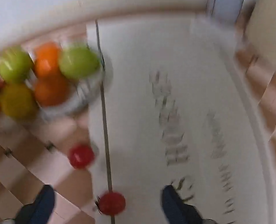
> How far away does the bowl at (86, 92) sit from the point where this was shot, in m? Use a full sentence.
The bowl at (86, 92) has a depth from the camera of 0.246 meters.
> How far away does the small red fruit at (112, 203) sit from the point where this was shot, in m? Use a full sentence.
The small red fruit at (112, 203) has a depth from the camera of 0.173 meters.
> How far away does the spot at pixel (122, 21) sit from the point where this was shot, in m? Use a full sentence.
The spot at pixel (122, 21) has a depth from the camera of 0.347 meters.
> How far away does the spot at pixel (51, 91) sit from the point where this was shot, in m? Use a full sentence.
The spot at pixel (51, 91) has a depth from the camera of 0.206 meters.
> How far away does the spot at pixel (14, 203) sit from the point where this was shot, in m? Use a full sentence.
The spot at pixel (14, 203) has a depth from the camera of 0.188 meters.
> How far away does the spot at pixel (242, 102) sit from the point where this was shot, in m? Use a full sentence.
The spot at pixel (242, 102) has a depth from the camera of 0.250 meters.
